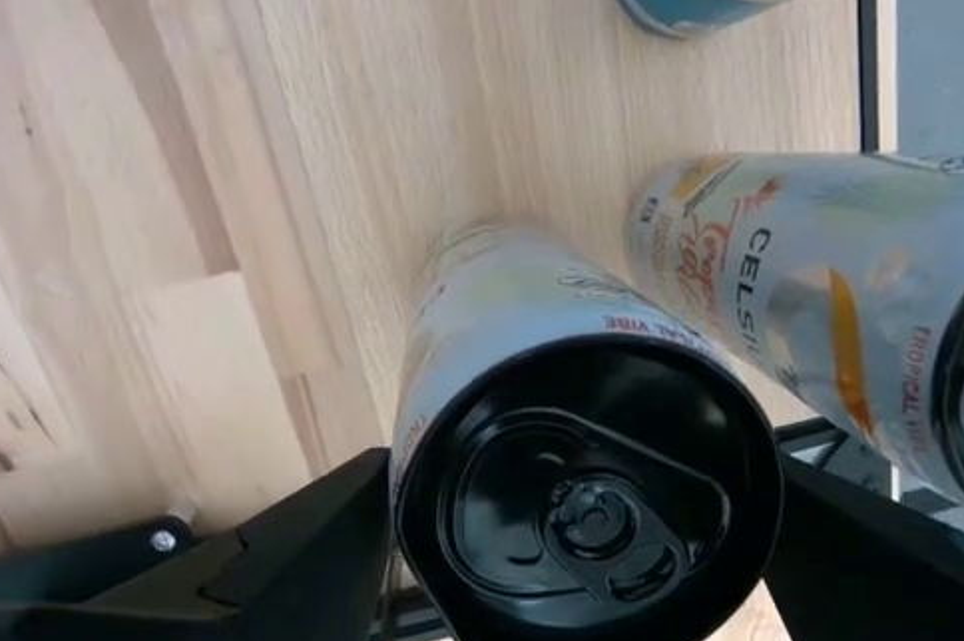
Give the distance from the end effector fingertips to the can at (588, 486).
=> 0.8 in
